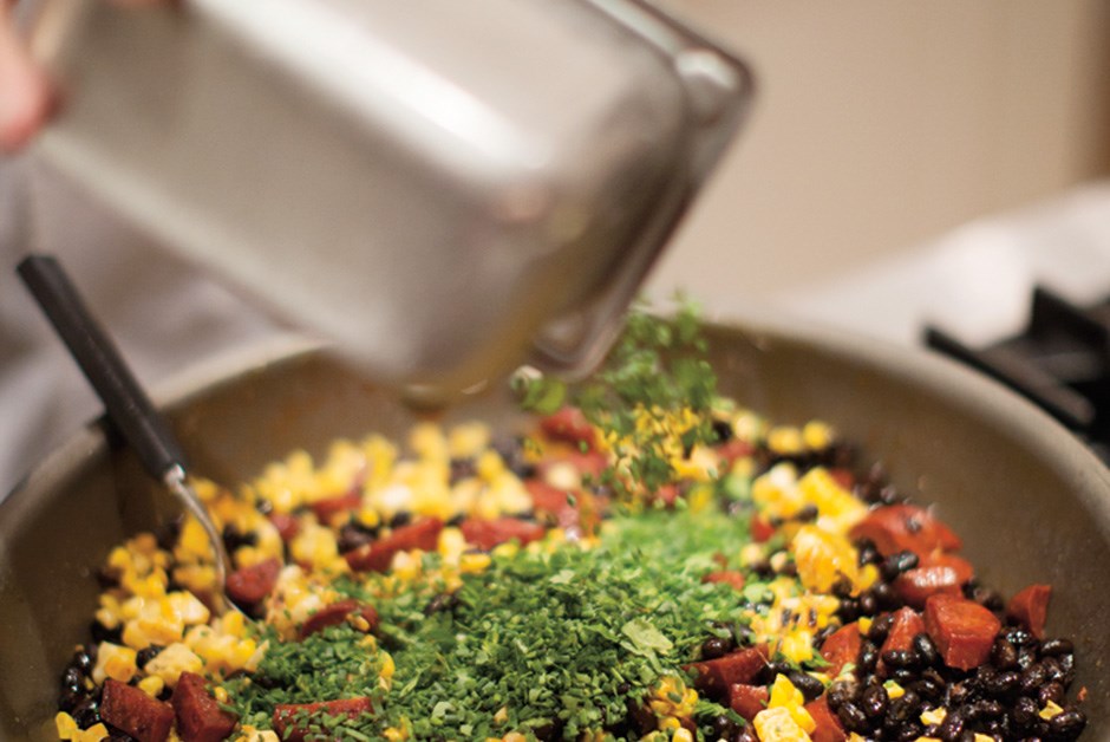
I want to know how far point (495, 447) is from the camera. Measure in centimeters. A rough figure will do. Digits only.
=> 58
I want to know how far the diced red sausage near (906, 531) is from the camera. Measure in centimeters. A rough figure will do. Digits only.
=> 51
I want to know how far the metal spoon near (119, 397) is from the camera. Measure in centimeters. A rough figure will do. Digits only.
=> 49
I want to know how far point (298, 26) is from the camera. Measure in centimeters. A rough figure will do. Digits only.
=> 34
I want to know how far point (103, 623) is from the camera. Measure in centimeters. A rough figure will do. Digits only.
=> 48
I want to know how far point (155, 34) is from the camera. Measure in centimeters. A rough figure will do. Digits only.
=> 35
